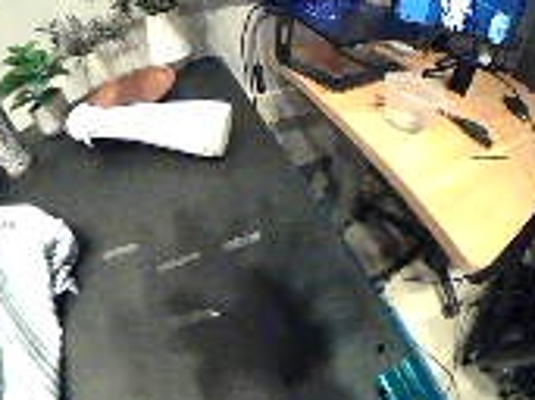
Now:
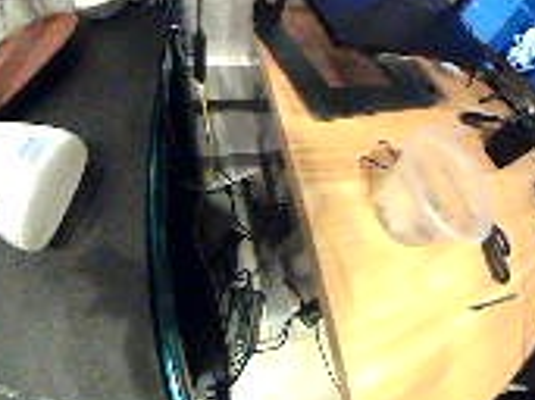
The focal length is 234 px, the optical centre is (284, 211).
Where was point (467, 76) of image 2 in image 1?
[421, 52]
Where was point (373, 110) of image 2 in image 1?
[365, 82]
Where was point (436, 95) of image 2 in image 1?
[401, 69]
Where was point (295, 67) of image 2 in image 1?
[311, 71]
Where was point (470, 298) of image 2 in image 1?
[467, 153]
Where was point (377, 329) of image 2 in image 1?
[414, 167]
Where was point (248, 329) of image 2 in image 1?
hidden
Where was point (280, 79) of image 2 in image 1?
[306, 80]
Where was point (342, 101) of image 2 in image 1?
[345, 82]
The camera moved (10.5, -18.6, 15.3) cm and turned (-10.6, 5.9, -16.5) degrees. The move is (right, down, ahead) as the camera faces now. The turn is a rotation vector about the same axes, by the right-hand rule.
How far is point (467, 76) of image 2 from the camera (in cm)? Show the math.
In image 1: (421, 52)
Lens distortion: too large to triangulate
Depth ≈ 50.2 cm
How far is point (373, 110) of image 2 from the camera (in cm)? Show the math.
In image 1: (365, 82)
Lens distortion: too large to triangulate
Depth ≈ 30.1 cm
